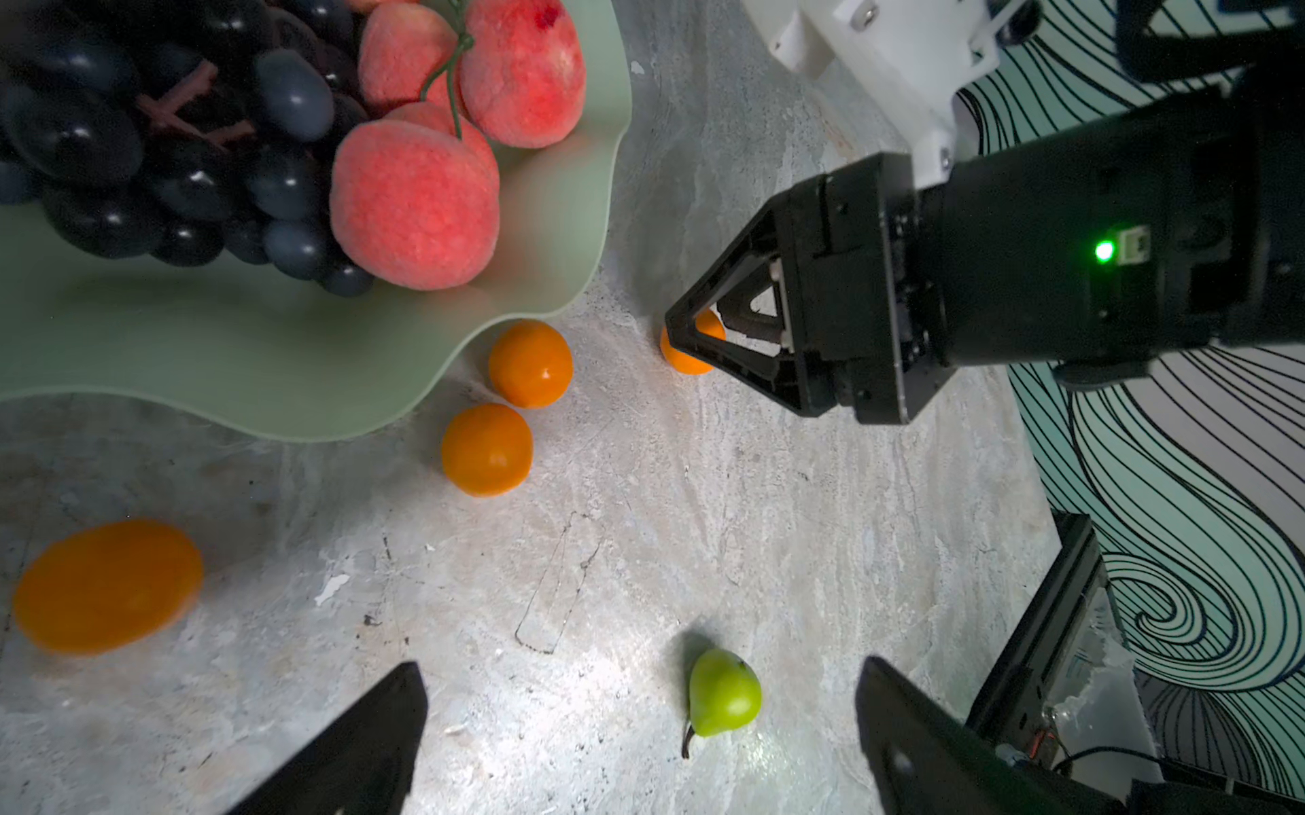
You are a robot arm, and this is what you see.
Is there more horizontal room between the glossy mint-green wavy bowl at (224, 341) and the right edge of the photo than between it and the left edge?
yes
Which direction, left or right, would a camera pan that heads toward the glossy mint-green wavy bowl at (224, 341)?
left
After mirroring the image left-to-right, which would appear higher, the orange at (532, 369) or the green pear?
the orange
